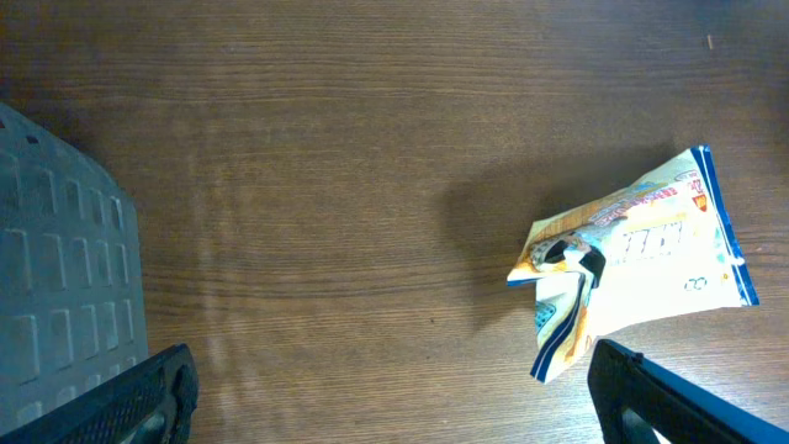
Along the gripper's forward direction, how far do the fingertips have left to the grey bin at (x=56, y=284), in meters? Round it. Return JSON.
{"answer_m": 0.10}
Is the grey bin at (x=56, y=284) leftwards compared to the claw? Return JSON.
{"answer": true}
